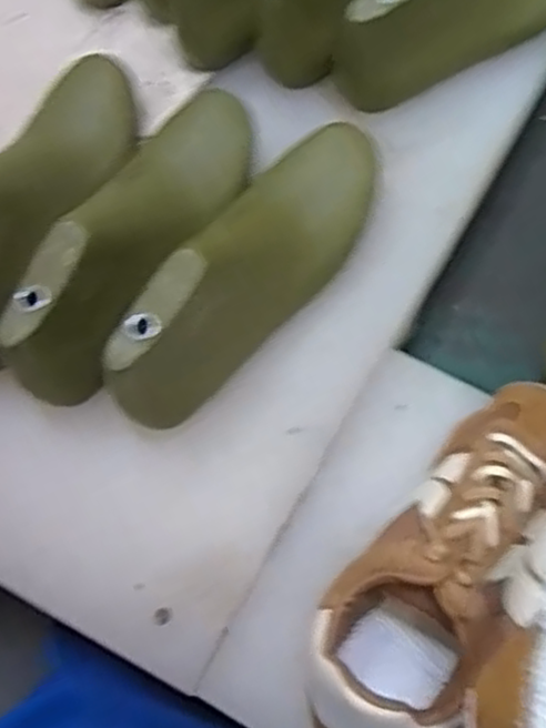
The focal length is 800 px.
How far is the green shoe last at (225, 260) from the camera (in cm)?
50.3
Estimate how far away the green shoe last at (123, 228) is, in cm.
51.5
